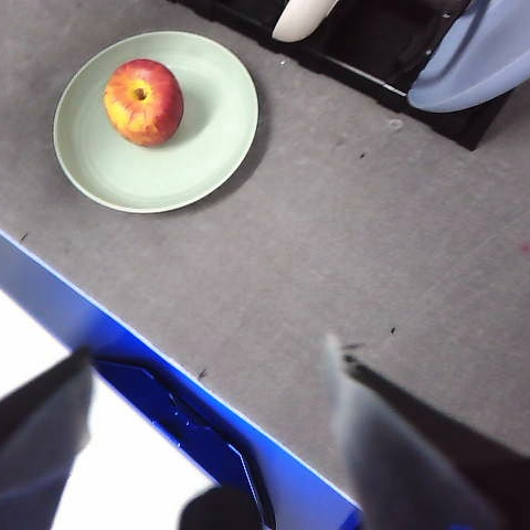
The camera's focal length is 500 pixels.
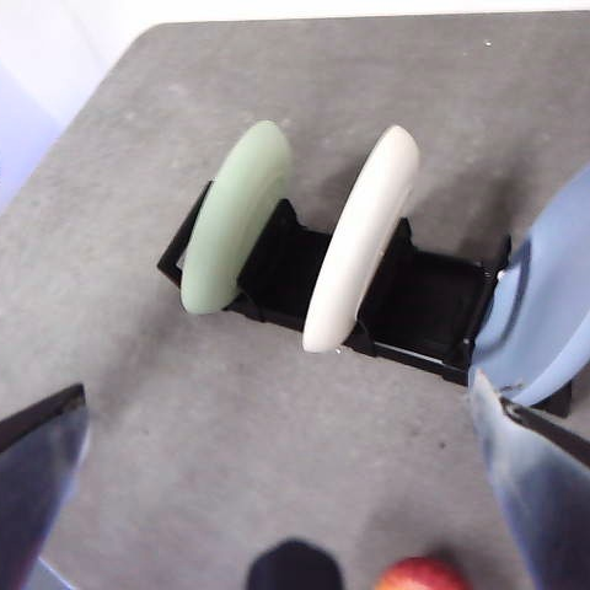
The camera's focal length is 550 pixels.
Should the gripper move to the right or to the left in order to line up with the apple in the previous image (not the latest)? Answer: left
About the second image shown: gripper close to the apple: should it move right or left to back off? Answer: left
